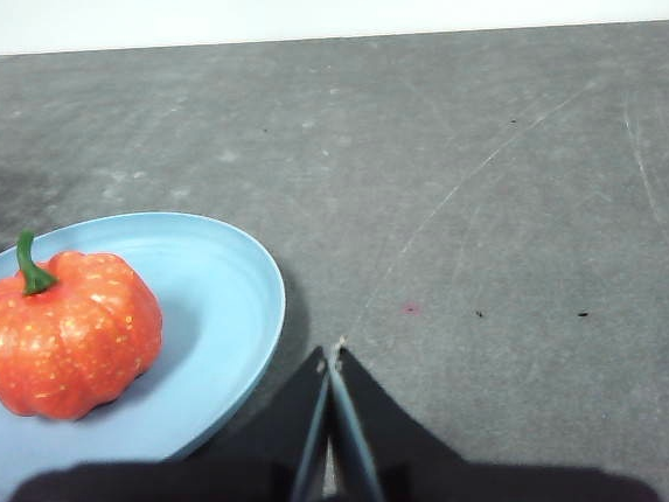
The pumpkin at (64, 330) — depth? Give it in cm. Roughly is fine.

22

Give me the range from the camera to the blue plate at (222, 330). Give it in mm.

289

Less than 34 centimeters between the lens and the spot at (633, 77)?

Nope

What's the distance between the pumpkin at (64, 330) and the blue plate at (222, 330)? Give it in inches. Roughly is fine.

3

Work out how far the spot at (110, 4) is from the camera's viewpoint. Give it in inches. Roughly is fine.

29

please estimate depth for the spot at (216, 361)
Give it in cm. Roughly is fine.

27

